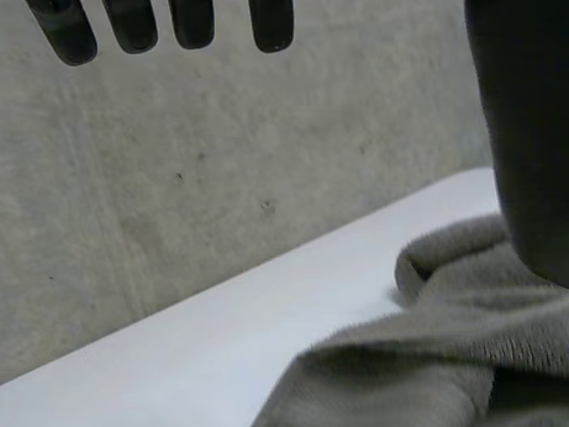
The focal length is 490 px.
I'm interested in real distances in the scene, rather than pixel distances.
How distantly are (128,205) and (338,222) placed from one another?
32.6 cm

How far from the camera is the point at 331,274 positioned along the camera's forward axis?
611 mm

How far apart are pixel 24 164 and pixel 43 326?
0.586 feet

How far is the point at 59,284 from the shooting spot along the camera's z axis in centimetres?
54.2

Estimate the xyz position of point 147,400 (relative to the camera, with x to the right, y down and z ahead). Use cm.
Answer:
(-11.8, 16.0, 42.2)

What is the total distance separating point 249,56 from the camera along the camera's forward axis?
661mm

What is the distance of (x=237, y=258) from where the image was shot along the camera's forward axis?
2.179ft

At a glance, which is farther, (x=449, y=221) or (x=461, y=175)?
(x=461, y=175)

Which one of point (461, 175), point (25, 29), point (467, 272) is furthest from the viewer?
point (461, 175)

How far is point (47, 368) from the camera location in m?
0.525

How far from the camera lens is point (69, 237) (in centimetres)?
54.6

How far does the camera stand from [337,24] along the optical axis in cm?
74.5

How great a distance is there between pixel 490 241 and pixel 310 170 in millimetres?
365

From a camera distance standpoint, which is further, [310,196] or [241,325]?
[310,196]

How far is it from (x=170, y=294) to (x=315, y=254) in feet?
0.662

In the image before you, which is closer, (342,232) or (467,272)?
(467,272)

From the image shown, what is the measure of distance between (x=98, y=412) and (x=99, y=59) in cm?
37.8

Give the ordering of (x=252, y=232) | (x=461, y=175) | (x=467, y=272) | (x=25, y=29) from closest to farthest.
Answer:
(x=467, y=272) → (x=25, y=29) → (x=252, y=232) → (x=461, y=175)

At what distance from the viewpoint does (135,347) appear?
1.722 feet

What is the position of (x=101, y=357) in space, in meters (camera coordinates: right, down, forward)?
(-0.194, 0.152, 0.520)

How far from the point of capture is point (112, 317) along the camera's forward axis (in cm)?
57.5

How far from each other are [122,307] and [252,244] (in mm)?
189

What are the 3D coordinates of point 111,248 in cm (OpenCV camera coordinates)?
(-20.4, 4.1, 57.1)
